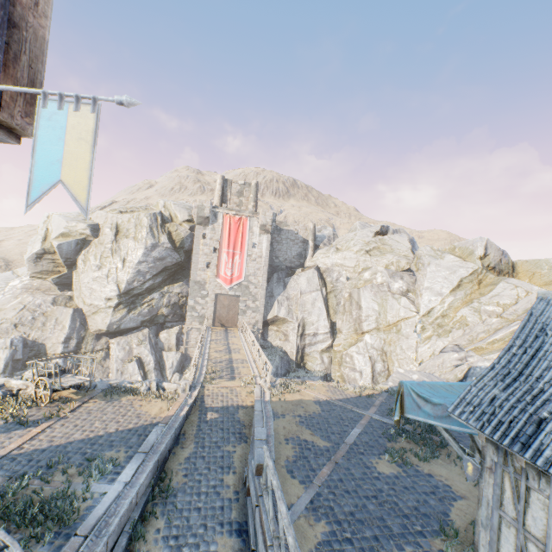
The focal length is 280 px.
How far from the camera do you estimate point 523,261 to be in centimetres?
2842

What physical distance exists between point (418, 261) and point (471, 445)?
24265 millimetres

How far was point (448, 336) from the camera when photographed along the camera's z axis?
24031 millimetres

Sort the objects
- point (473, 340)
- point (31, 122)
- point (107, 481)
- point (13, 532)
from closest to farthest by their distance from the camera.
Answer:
point (31, 122)
point (13, 532)
point (107, 481)
point (473, 340)

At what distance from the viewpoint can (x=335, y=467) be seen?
30.8 feet

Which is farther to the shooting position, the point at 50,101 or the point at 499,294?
the point at 499,294

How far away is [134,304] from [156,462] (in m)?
25.5

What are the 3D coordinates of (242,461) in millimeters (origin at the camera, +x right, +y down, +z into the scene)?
(-1263, 7071, 10500)

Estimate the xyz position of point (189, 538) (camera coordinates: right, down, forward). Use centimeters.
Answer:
(-242, 734, 771)

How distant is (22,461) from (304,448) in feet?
29.3

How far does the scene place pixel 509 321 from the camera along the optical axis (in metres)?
21.0

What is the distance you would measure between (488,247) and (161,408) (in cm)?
3150

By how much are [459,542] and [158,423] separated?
10125 millimetres

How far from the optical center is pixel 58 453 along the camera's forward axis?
8.77 metres

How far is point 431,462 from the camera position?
10.1 metres

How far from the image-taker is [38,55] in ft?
6.64

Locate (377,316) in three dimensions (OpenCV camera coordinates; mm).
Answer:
(10625, 4295, 28938)

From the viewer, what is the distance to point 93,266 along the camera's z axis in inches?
1233

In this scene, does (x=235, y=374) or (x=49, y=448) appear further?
(x=235, y=374)

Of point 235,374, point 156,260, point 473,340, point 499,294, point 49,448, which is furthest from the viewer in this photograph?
point 156,260

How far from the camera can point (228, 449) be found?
10977 millimetres

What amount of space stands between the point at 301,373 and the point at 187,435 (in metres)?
19.9

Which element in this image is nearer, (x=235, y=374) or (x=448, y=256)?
(x=235, y=374)
